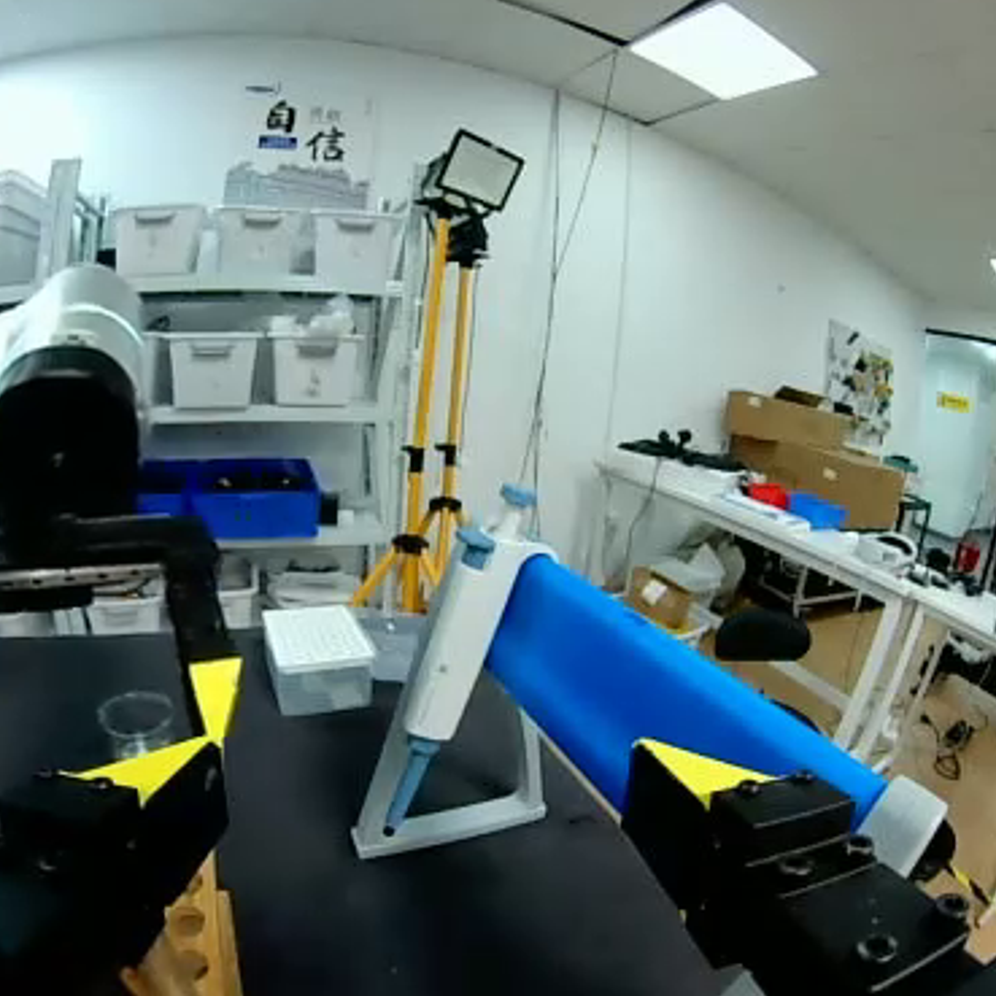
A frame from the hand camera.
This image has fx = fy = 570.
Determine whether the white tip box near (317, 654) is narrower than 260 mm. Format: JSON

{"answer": true}

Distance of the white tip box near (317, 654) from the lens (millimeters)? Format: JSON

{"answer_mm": 575}

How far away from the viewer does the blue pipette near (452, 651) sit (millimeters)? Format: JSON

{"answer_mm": 290}

